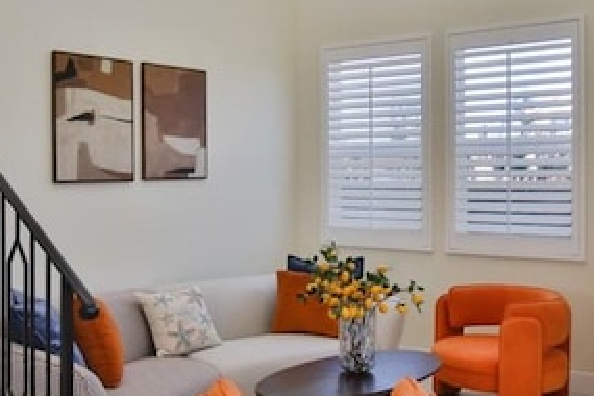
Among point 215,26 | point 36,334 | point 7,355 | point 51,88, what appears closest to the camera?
point 7,355

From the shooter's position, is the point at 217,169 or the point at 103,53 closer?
the point at 103,53

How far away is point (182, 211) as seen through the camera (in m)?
5.53

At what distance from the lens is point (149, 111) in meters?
5.20

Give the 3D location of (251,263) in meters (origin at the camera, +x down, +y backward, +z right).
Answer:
(0.52, -6.16, -0.37)

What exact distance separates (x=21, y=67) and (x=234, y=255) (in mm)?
2296

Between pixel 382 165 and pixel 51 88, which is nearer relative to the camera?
pixel 51 88

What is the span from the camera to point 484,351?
4861 millimetres

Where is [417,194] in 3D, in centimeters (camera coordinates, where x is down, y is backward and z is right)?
(-3, -601, 94)

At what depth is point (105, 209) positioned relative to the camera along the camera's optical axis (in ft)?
16.3

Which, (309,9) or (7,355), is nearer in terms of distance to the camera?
(7,355)

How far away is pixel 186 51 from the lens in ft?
18.0

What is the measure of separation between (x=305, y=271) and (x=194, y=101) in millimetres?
1485

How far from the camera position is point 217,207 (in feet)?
19.1

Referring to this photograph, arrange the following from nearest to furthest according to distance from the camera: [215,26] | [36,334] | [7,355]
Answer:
[7,355]
[36,334]
[215,26]

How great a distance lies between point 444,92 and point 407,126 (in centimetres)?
40

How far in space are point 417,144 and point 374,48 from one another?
2.84ft

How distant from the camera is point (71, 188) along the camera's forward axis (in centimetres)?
474

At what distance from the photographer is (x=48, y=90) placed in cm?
455

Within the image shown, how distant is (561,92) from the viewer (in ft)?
17.5

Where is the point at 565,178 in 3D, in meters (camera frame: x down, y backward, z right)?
(-0.14, -5.34, 1.85)

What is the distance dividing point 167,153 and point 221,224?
792 mm

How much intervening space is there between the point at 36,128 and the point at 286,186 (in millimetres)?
2517
